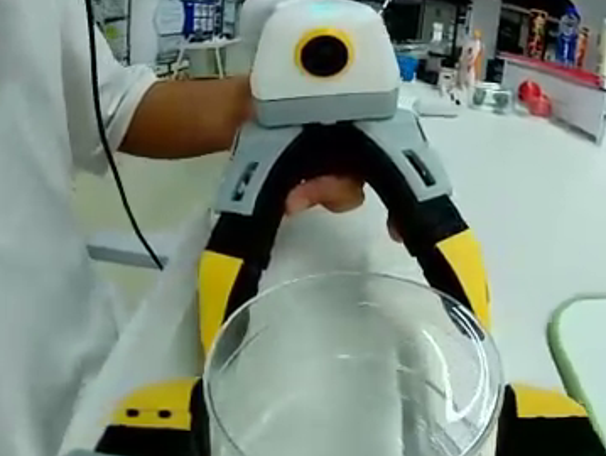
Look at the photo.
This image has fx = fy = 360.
The scene depth at the spot at pixel (x=275, y=379) is 137mm.
Weighing the spot at pixel (x=275, y=184) against the spot at pixel (x=137, y=0) for camera distance, the nearer is the spot at pixel (x=275, y=184).
The spot at pixel (x=603, y=252) sits 245mm from the camera.
From the lens, the spot at pixel (x=583, y=313) is about 178mm away.
